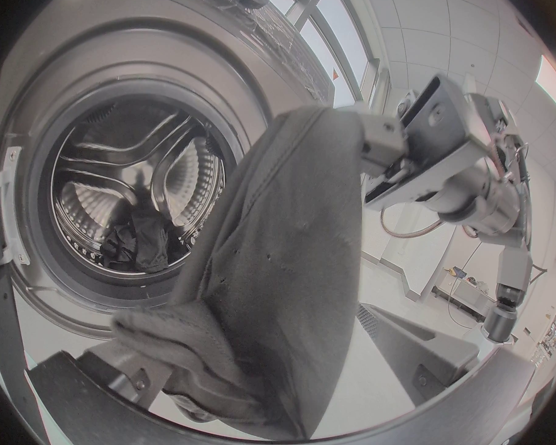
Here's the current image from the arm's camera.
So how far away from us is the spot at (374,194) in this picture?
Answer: about 0.116 m
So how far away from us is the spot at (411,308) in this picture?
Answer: about 1.085 m
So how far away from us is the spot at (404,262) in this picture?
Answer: about 1.899 m
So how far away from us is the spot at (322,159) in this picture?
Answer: about 0.071 m
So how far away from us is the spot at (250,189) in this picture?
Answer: about 0.081 m
